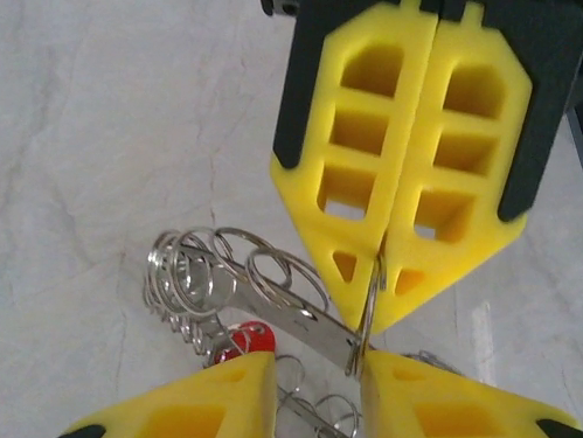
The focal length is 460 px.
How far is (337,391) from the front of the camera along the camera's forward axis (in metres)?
0.22

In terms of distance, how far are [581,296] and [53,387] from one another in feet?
0.92

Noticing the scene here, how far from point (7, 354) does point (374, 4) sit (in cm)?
23.7

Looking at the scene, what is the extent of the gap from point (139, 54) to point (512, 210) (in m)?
0.34

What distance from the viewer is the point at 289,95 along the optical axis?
0.09 m

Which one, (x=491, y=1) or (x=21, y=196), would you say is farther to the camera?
(x=21, y=196)

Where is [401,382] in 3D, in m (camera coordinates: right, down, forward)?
(0.018, 0.027, 0.076)

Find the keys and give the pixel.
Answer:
[247,339]

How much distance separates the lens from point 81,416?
21.6 centimetres

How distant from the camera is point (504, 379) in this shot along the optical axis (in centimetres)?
22.6

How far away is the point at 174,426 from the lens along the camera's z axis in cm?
7.4

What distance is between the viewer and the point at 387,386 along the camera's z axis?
74mm

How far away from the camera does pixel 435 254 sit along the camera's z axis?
3.53 inches

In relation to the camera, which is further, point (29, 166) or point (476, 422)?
point (29, 166)

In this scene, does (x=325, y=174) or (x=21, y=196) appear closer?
(x=325, y=174)

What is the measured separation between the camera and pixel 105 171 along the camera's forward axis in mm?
291

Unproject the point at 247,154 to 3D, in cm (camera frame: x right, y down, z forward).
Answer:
(-2.9, -4.2, 30.1)
